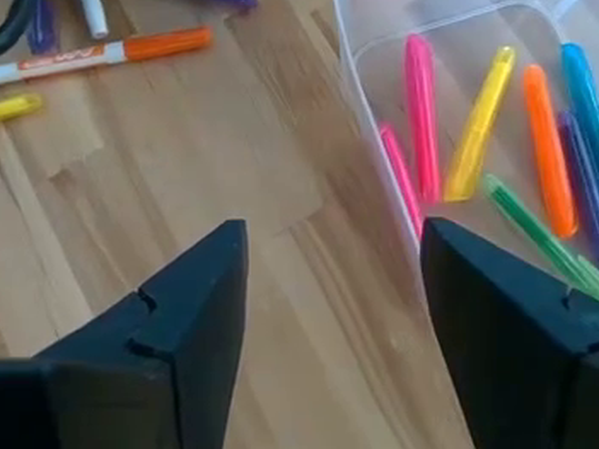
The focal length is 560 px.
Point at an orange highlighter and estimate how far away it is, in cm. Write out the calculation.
Pixel: (538, 96)
Opposite edges: (530, 65), (566, 237)
Size in pixels = √((566 - 530)² + (237 - 65)²) = 176 px
True size ≈ 8.9 cm
Distance from the camera = focal length · true size / size in pixels = 560 · 8.9 / 176 = 28.3 cm
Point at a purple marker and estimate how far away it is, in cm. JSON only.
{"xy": [579, 161], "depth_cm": 27.6}
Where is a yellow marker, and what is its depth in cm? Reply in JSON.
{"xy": [466, 168], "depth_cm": 27.6}
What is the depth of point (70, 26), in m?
0.31
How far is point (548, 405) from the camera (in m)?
0.06
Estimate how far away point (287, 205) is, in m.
0.28
